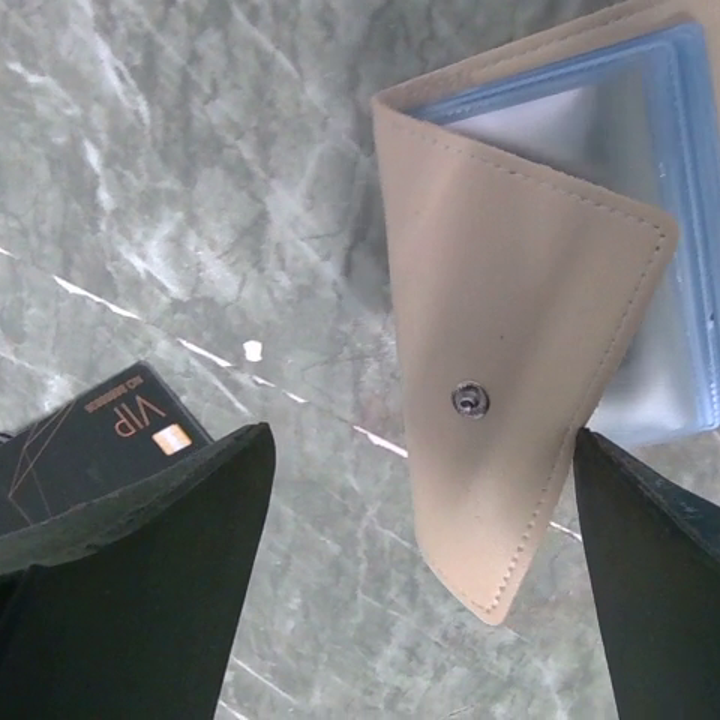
The lateral move that lines the hand up with the black card at pixel (120, 434) is 10.2 centimeters left.
Depth-wise, along the approach, the card holder at pixel (522, 299) lies in front of the fingers by 1.5 centimeters.
The TCP must translate sideways to align with the card holder at pixel (522, 299), by 2.1 centimeters right.
For the fingertips to be even with the black card at pixel (120, 434), the arm must advance 3.4 centimeters.
